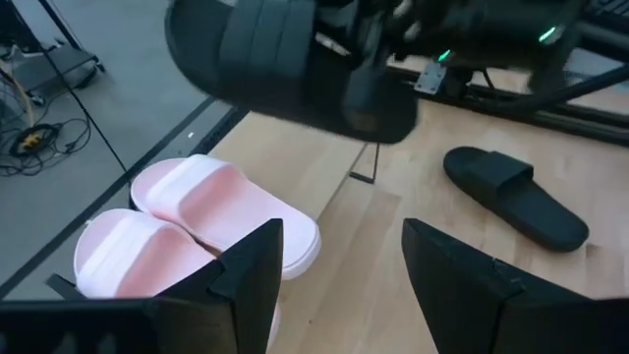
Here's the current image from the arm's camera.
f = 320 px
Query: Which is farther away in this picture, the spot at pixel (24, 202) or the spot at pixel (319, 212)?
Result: the spot at pixel (24, 202)
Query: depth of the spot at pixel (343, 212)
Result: ~0.56 meters
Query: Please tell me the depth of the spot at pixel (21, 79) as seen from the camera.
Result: ~2.24 meters
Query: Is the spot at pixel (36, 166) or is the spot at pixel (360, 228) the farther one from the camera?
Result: the spot at pixel (36, 166)
